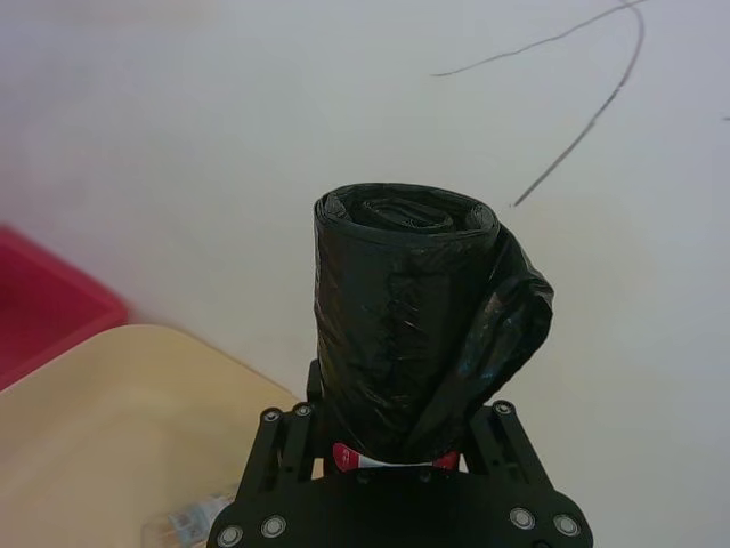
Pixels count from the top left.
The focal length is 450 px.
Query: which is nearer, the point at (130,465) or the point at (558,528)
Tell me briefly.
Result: The point at (558,528), by the look of it.
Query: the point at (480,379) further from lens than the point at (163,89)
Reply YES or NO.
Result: NO
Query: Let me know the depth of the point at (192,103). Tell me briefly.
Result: The camera is 31.2cm from the point at (192,103).
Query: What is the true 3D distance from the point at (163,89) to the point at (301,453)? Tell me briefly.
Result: ~28.7cm
